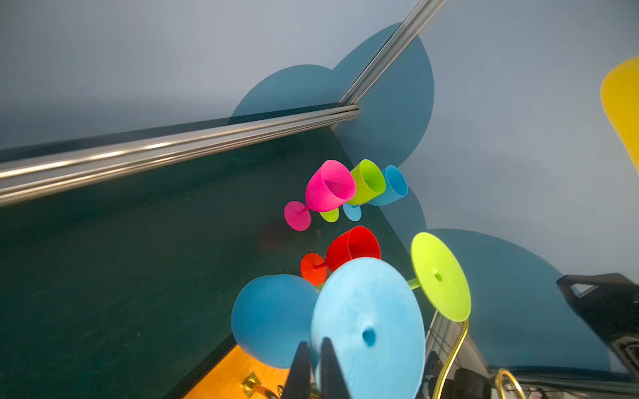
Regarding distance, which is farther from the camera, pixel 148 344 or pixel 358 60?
pixel 358 60

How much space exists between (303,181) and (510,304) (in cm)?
72.1

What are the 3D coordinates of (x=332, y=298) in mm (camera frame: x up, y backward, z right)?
(-32, -101, 8)

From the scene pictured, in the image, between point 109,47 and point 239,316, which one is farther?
point 109,47

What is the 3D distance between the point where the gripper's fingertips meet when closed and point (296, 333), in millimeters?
73

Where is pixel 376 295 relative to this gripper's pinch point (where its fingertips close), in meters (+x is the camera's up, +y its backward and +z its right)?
(0.016, -0.020, 0.032)

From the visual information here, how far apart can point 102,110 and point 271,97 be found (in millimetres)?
291

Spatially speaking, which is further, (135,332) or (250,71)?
(250,71)

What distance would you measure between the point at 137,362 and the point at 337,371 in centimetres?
35.9

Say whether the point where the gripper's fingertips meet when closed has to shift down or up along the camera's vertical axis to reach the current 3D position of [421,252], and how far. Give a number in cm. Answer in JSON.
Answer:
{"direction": "up", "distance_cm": 2.6}

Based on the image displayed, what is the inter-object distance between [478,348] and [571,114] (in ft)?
2.413

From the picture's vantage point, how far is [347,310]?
0.103m

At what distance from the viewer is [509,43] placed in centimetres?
47.8

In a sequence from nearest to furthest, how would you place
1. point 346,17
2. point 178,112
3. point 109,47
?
1. point 109,47
2. point 178,112
3. point 346,17

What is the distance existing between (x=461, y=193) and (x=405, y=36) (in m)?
0.419

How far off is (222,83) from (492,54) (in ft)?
1.895

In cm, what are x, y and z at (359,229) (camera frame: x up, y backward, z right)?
(-1.4, -42.2, 8.5)

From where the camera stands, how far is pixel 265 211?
500mm

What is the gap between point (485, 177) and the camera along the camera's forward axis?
59.8 centimetres

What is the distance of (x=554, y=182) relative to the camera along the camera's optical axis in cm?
52.0

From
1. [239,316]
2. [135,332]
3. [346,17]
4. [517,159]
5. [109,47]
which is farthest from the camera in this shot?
[517,159]

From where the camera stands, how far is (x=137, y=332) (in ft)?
1.028

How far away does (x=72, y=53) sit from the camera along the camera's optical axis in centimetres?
22.6

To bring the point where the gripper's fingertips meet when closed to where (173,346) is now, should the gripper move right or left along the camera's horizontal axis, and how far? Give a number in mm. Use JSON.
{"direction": "left", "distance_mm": 207}

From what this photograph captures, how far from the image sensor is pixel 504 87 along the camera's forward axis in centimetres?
50.8

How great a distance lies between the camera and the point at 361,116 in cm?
74.0

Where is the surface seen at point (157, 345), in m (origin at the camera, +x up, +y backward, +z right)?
(-0.165, -0.320, -0.225)
